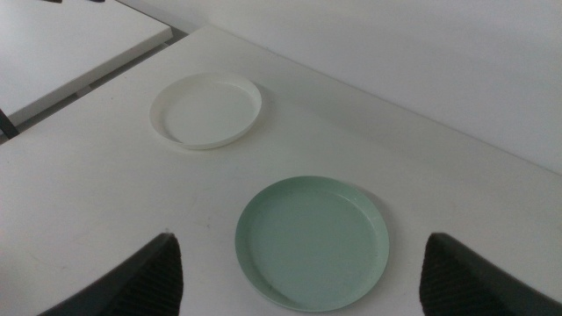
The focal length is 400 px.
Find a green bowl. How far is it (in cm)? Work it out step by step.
Pixel: (313, 241)
Endpoints: (235, 244), (389, 244)
Size in pixels = 389 - 235 = 154 px
True size ≈ 18.7 cm
Distance = focal length × true size / size in pixels = 400 × 18.7 / 154 = 48.6 cm
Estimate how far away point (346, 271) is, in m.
0.471
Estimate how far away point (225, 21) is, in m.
0.841
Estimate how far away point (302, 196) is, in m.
0.546
